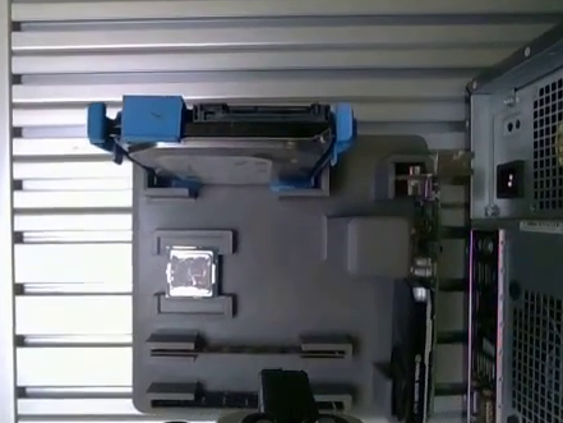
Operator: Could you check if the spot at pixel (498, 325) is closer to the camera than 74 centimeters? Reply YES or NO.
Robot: YES.
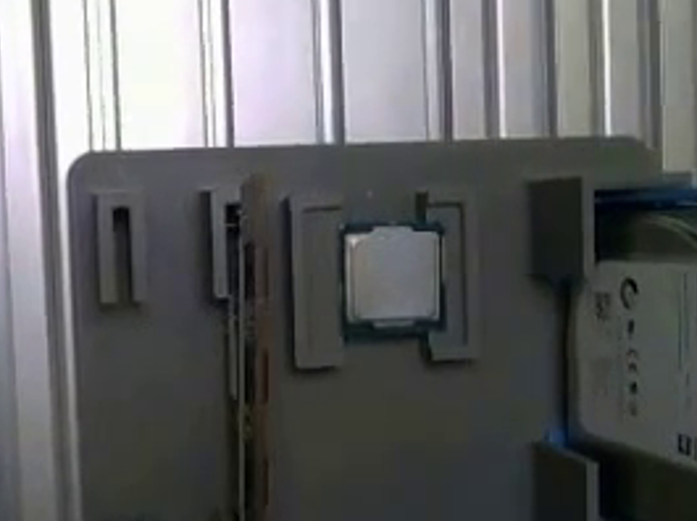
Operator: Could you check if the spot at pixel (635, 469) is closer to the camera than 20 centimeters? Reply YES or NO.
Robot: NO.
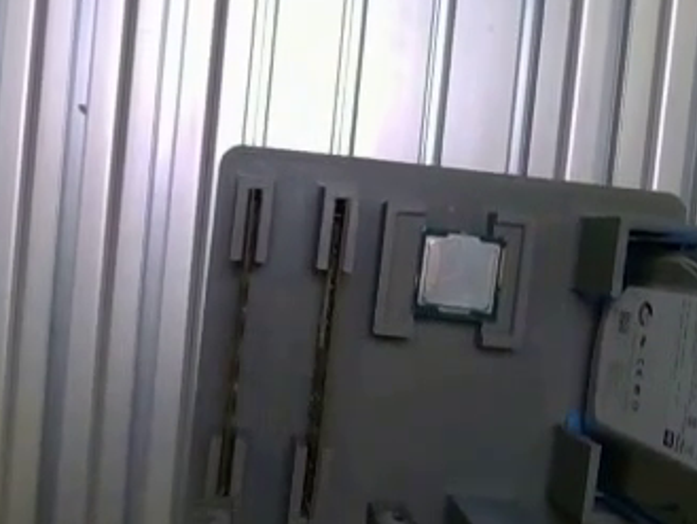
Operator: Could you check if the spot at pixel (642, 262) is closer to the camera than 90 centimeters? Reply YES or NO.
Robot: YES.
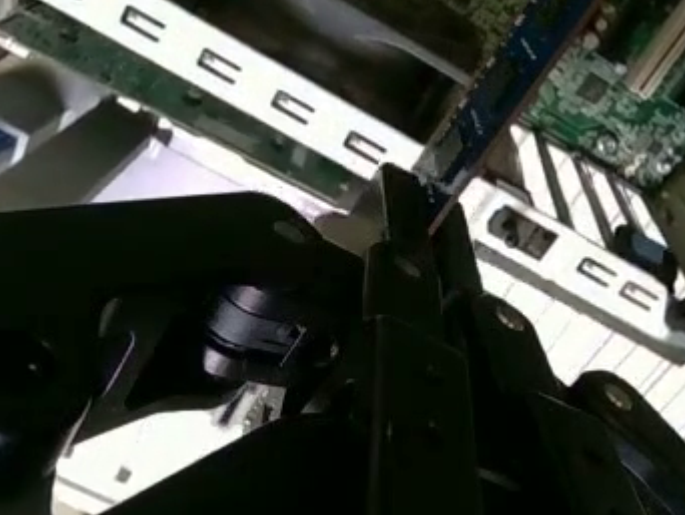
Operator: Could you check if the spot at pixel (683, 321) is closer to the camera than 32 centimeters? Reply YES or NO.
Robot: YES.
